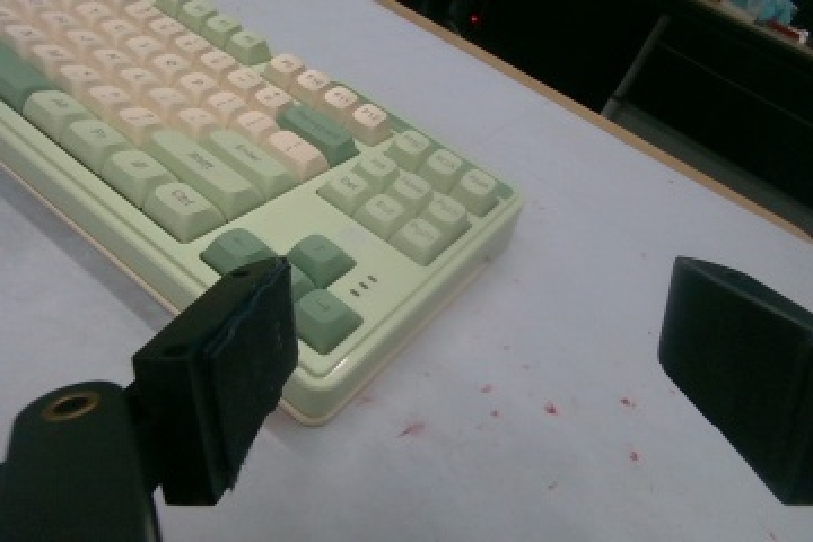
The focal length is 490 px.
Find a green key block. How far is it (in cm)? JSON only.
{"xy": [326, 317], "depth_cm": 15.6}
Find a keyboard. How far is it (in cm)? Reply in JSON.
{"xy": [213, 156], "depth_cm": 19.4}
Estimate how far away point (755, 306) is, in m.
0.076
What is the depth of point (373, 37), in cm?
43.0
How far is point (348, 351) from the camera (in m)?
0.158
